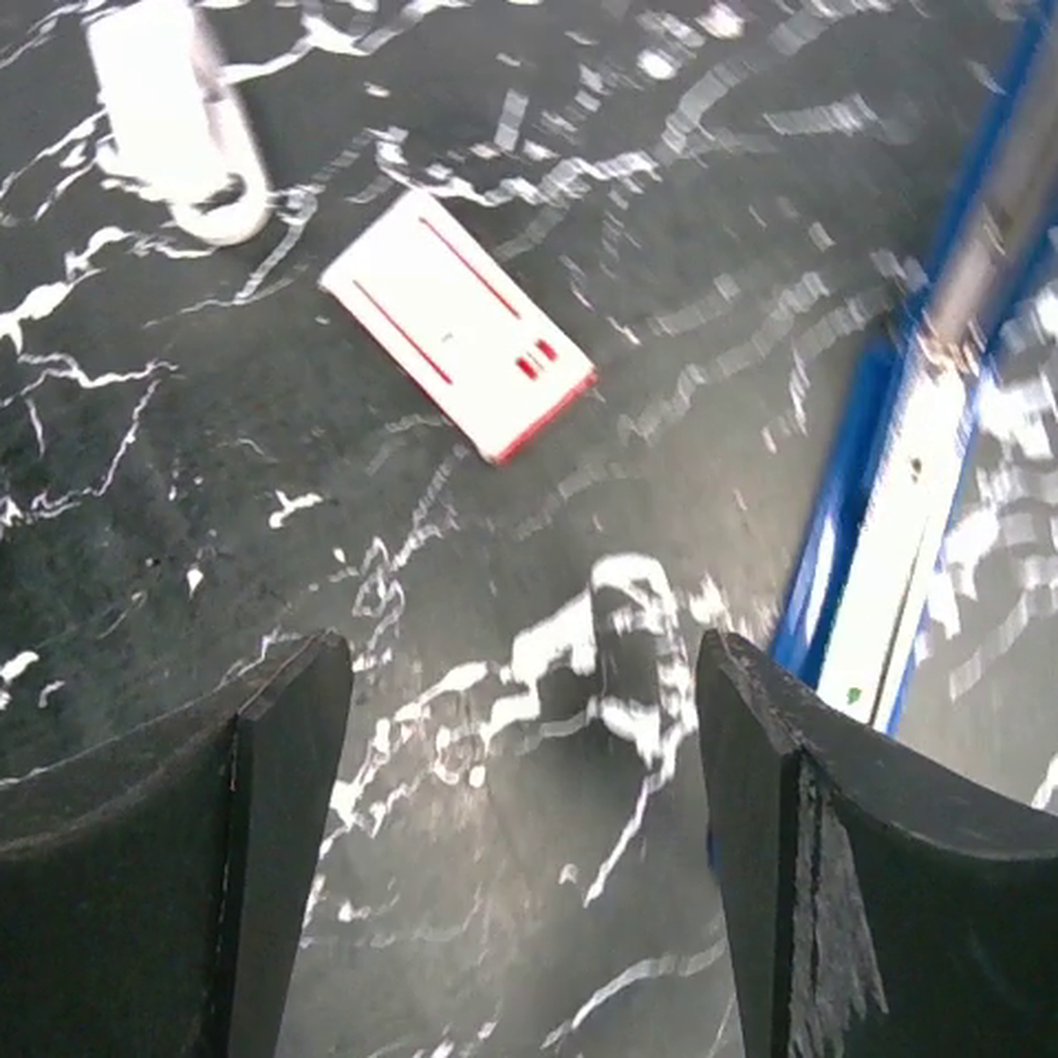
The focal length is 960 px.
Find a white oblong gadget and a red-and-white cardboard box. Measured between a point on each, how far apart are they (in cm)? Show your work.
White oblong gadget: at (175, 111), depth ≈ 24.6 cm
Red-and-white cardboard box: at (457, 325), depth ≈ 25.4 cm
Offset across the image ≈ 9.0 cm
Depth offset = 25.4 - 24.6 = 0.8 cm
Distance = sqrt(offset across the image^2 + depth offset^2) = sqrt(9.0^2 + 0.8^2) = 9.0 cm
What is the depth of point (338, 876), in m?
0.260
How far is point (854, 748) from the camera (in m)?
0.094
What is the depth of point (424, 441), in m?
0.268
